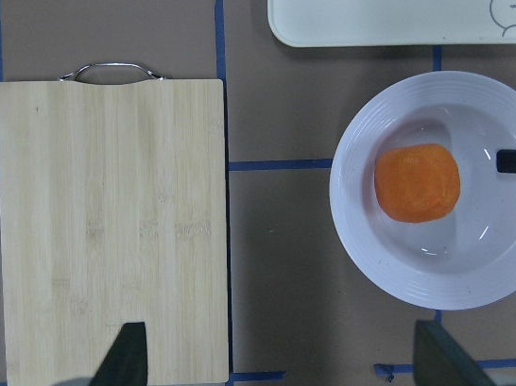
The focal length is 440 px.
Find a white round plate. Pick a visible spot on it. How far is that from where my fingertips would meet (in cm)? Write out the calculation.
Where the fingertips would meet: pixel (276, 332), depth ≈ 16.0 cm
White round plate: pixel (468, 259), depth ≈ 49.3 cm
Forward = object depth - fingertip depth = 49.3 - 16.0 = 33.3 cm
Right of the fingertips ≈ 24.1 cm
Down from the fingertips ≈ 3.8 cm
Distance = sqrt(forward^2 + right^2 + down^2) = sqrt(33.3^2 + 24.1^2 + 3.8^2) = 41.3 cm
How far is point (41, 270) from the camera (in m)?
0.469
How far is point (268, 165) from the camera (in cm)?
48.3
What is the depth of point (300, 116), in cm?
48.3
